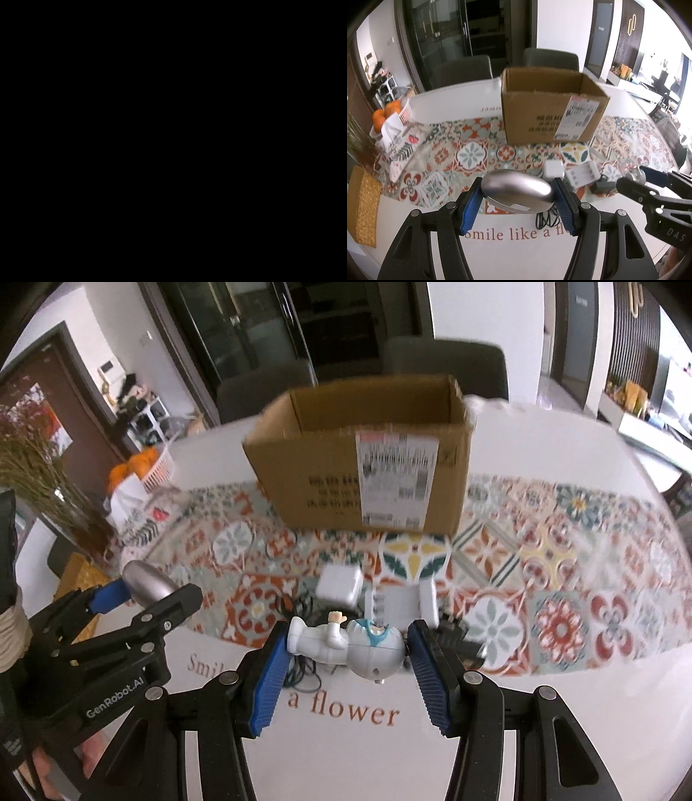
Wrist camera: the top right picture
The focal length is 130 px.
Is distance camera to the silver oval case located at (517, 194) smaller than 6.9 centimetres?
No
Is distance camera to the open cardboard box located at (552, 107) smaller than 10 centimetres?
No
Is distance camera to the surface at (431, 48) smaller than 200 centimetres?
Yes
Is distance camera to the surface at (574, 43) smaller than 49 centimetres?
No
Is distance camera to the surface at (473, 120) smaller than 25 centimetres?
No
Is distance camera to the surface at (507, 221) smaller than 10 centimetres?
No
